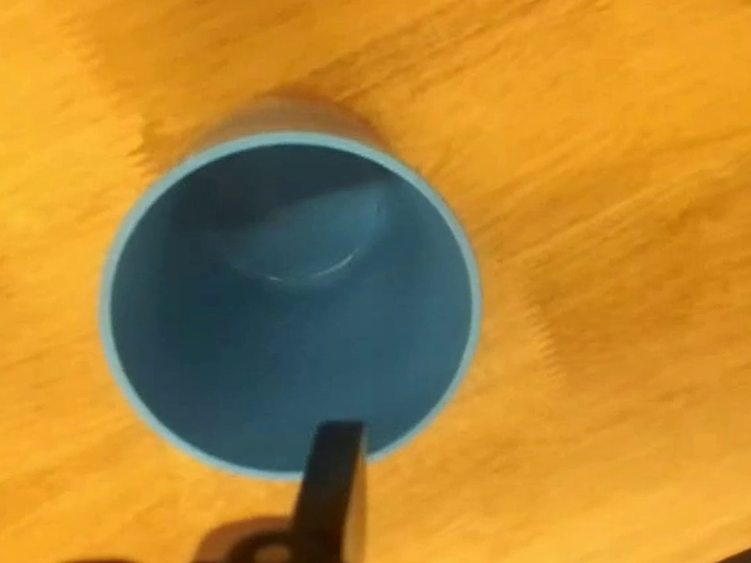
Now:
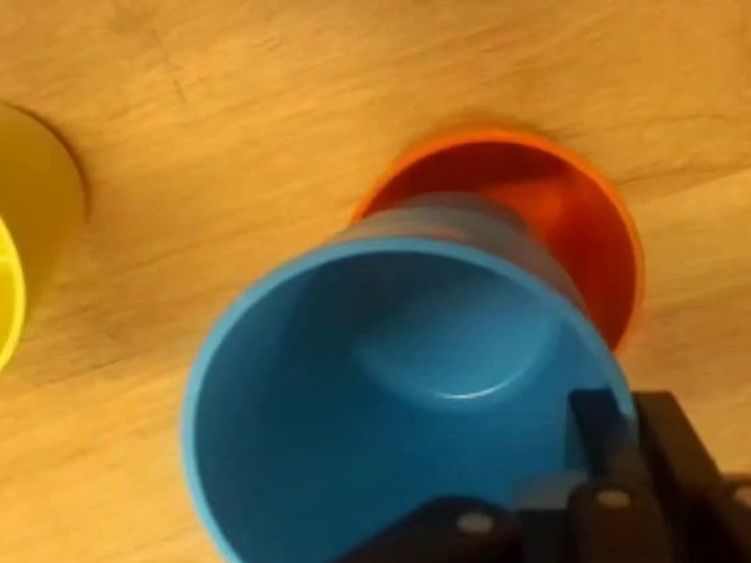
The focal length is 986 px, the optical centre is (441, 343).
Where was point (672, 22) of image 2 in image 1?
out of view
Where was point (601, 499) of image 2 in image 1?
on the gripper
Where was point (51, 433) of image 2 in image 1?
out of view
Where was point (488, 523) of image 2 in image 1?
on the gripper
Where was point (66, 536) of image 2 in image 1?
out of view
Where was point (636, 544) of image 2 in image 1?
on the gripper
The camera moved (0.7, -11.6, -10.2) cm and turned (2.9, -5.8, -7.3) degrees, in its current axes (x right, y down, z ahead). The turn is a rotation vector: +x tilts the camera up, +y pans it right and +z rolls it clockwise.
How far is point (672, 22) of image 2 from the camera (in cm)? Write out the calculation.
In image 1: out of view, so can't triangulate
Depth by eye ≈ 30.1 cm
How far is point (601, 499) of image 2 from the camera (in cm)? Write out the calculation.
In image 1: it moves with the camera, so can't triangulate
Depth by eye ≈ 12.7 cm
